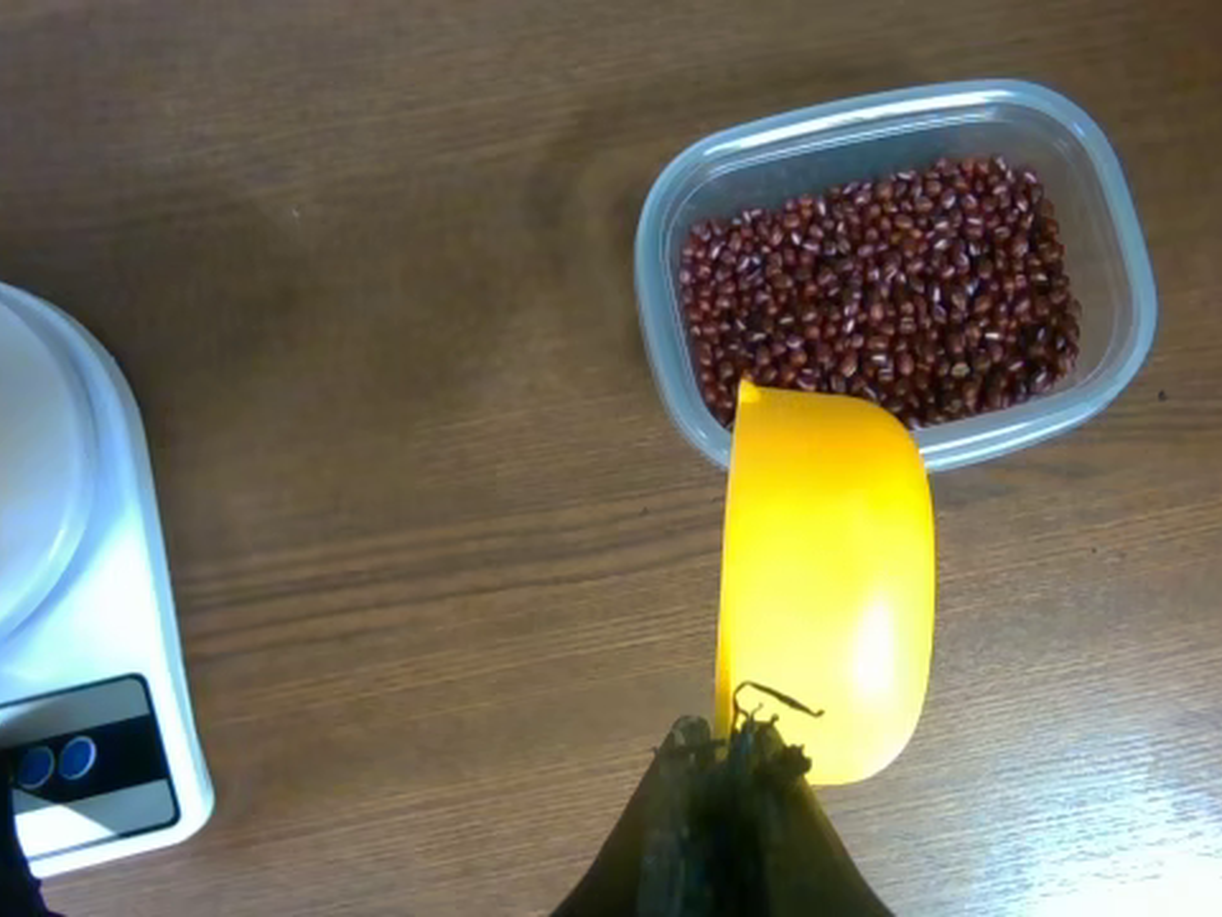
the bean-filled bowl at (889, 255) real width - 162 mm
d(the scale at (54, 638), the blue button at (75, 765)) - 45 mm
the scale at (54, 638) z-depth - 286 mm
